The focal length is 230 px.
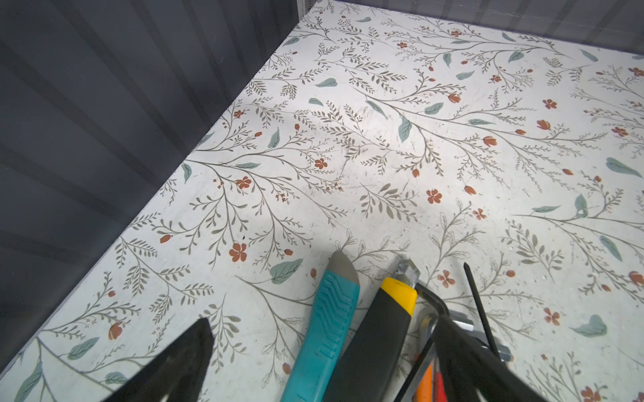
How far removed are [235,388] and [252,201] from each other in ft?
0.50

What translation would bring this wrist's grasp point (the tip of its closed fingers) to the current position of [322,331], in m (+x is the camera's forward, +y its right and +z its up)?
(0.085, 0.001, -0.046)

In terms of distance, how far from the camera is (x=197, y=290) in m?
0.21

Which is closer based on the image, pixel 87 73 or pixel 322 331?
pixel 322 331

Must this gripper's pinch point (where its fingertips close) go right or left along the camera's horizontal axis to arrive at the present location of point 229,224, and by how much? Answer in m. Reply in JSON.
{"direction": "left", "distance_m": 0.096}

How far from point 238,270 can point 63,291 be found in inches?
8.68

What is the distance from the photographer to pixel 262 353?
18.6cm

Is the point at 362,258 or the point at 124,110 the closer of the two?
the point at 362,258

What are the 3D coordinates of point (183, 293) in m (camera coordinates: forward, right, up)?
(0.209, -0.128, -0.080)

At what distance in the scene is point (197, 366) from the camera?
85 millimetres

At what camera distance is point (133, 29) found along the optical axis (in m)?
0.23

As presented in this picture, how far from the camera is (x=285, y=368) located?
18.1cm

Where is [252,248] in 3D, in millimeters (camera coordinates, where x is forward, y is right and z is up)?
(225, -69, -44)

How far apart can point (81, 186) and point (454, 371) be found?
0.35m

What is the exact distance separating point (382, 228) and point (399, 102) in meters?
0.17

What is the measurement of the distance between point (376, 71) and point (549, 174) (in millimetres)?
242

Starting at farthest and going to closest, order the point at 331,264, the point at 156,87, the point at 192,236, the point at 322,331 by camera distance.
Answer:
the point at 156,87 > the point at 192,236 > the point at 331,264 > the point at 322,331

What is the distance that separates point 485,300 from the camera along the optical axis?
195 millimetres

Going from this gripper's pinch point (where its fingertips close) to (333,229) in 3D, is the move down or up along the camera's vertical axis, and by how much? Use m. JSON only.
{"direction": "up", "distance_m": 0.023}

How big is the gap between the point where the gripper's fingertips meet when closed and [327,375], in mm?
101

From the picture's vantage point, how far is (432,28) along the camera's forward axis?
1.238 feet

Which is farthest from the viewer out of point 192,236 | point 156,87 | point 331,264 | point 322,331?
point 156,87

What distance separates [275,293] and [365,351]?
8.7cm

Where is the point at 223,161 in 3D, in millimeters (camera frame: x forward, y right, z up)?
(274, -120, 44)

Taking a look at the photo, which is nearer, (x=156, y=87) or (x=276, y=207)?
(x=276, y=207)

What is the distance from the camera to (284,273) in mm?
213

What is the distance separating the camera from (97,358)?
0.619 feet
